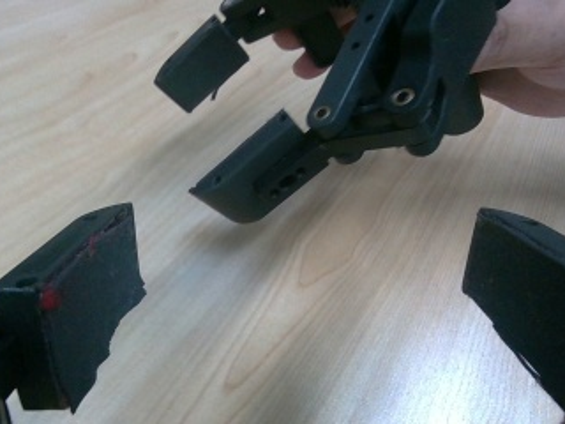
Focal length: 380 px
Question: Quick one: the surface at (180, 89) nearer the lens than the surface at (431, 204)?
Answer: yes

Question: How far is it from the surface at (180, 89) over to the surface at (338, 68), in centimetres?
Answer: Looks like 9.5 cm.

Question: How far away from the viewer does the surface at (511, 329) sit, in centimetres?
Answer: 8.3 cm.

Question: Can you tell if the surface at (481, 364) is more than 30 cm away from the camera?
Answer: no

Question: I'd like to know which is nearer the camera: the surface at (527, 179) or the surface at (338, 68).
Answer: The surface at (338, 68), by the look of it.

